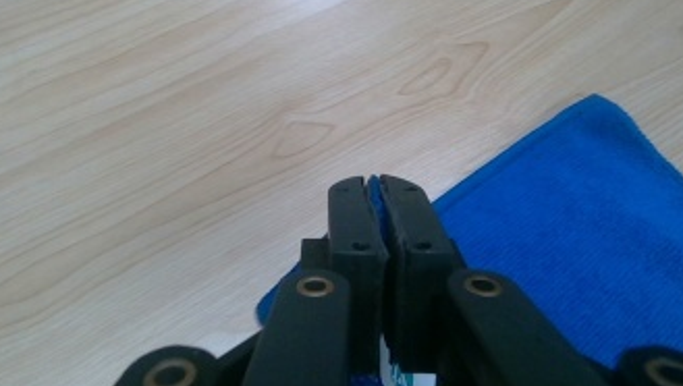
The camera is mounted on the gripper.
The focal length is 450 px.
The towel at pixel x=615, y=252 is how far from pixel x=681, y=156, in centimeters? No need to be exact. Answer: 7 cm
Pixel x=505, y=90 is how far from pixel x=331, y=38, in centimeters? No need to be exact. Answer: 9 cm
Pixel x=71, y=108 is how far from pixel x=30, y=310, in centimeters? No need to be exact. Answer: 9 cm
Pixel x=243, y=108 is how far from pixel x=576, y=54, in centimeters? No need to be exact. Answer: 18 cm
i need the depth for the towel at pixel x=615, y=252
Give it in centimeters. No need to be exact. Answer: 19 cm
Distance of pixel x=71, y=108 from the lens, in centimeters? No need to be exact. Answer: 19 cm
